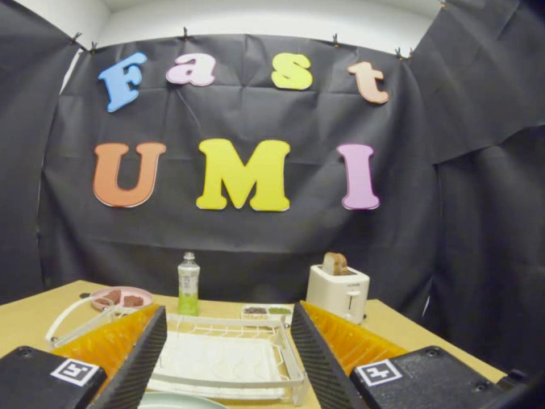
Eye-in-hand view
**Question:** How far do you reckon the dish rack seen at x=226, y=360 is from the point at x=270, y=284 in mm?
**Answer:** 537 mm

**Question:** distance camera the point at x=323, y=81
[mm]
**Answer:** 1063 mm

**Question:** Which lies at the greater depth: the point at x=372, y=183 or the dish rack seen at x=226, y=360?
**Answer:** The point at x=372, y=183

